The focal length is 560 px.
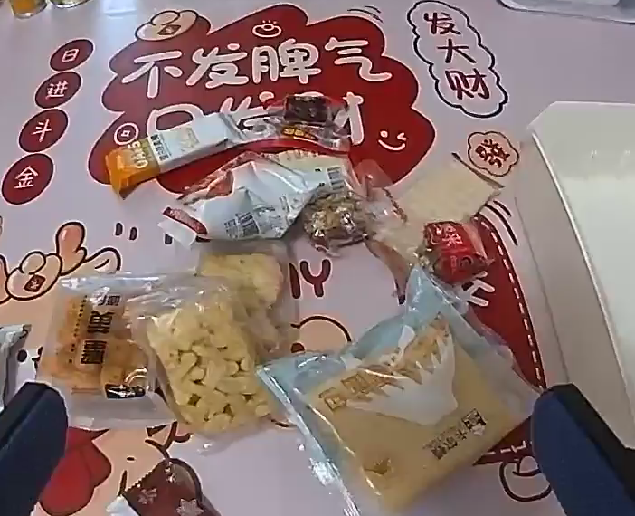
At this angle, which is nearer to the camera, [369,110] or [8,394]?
[8,394]

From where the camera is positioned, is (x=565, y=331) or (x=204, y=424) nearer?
(x=204, y=424)

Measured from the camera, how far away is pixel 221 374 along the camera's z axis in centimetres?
32.9

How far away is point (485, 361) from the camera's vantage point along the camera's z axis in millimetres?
350

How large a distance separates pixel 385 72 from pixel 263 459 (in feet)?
1.310

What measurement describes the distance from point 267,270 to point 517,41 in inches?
17.00

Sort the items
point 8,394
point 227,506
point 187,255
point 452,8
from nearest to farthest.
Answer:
1. point 227,506
2. point 8,394
3. point 187,255
4. point 452,8

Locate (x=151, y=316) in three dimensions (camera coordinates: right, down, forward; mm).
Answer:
(-99, 35, 321)

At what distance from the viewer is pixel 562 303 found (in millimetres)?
366

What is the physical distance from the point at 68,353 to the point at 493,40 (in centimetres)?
54.9

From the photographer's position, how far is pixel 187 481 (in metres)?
0.331

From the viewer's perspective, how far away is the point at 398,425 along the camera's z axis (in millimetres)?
324

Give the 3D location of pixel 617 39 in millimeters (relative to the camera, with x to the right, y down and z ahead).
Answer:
(393, -277, 606)

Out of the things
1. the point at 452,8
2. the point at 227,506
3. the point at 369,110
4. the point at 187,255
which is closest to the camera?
the point at 227,506

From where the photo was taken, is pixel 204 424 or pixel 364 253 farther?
pixel 364 253

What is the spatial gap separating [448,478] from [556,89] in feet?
1.390

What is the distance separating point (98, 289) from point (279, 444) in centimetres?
16.0

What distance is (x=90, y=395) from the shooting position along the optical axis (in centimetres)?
31.9

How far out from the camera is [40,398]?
10.0 centimetres

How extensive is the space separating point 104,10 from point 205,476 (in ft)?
1.975

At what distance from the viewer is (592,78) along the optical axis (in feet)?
1.827

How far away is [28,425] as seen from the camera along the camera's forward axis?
9.3 cm

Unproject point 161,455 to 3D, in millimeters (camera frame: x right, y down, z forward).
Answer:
(-101, 130, 339)
